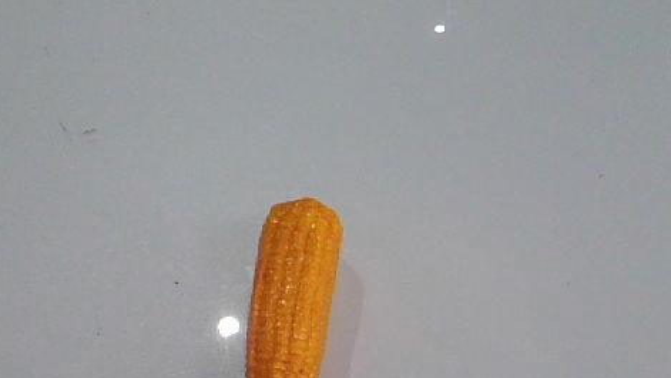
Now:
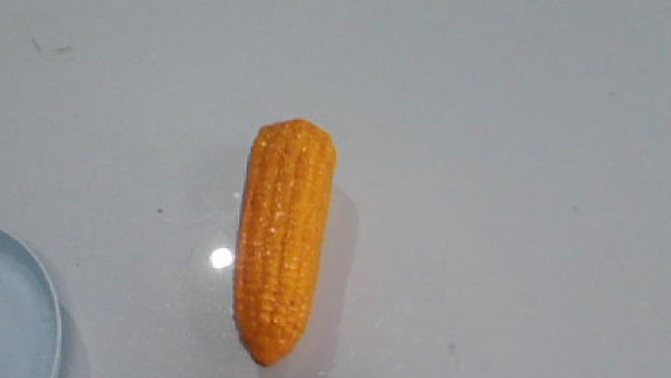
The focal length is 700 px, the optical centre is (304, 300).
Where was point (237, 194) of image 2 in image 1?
[249, 268]
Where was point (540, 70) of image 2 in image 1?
[534, 154]
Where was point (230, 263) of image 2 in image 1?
[242, 333]
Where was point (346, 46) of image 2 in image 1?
[353, 131]
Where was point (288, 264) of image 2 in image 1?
[297, 334]
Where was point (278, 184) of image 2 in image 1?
[288, 259]
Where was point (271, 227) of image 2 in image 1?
[281, 299]
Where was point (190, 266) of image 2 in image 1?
[204, 336]
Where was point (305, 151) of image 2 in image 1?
[314, 228]
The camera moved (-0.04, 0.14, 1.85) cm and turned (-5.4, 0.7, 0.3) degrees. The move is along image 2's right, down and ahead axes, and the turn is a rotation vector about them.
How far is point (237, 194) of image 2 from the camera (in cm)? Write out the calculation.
Match in image 1: (249, 268)
Lens distortion: small
With the camera's turn undone = (249, 268) rotated by (5.4, -0.7, -0.3) degrees = (240, 202)
Shift in y = 202 - 194 = 8 px, too small to triangulate
Estimated depth: about 40.6 cm
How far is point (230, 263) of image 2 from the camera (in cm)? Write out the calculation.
Match in image 1: (242, 333)
Lens distortion: small
With the camera's turn undone = (242, 333) rotated by (5.4, -0.7, -0.3) degrees = (233, 267)
Shift in y = 267 - 263 = 4 px, too small to triangulate
Estimated depth: about 38.6 cm
